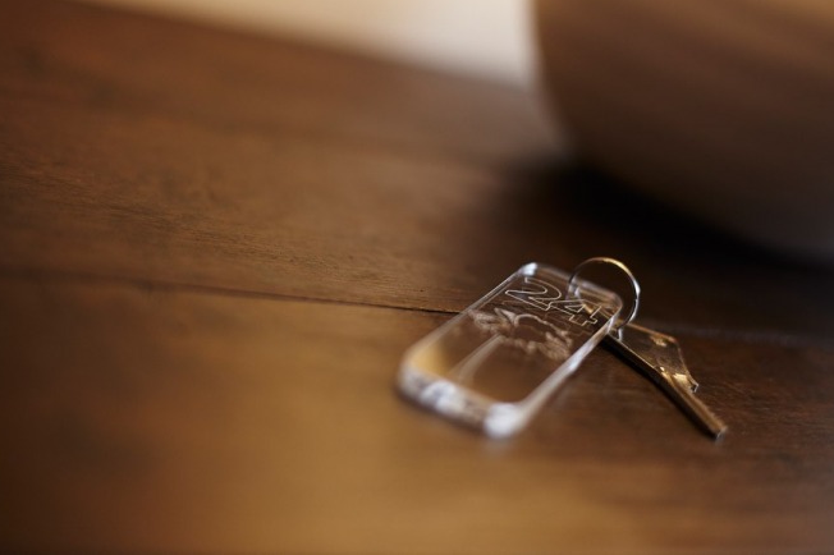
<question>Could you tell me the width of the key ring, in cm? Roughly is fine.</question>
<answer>2 centimeters.</answer>
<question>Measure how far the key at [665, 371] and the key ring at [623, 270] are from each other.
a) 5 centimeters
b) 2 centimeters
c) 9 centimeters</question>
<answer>a</answer>
